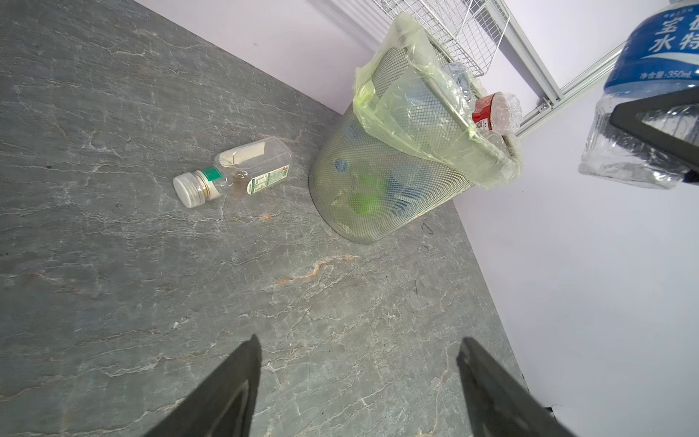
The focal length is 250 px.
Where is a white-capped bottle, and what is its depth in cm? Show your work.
Location: (253, 166)
Opposite edges: (176, 192), (292, 156)
Apparent size = √((292 - 176)² + (192 - 156)²) = 121 px
Actual size ≈ 16.4 cm
Depth = focal length × actual size / apparent size = 250 × 16.4 / 121 = 33.9 cm
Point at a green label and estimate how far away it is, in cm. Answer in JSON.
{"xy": [212, 173], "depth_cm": 32.4}
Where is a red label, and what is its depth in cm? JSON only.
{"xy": [481, 114], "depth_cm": 40.0}
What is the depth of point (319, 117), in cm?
62.0
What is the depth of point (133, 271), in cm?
26.4
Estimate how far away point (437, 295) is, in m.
0.577
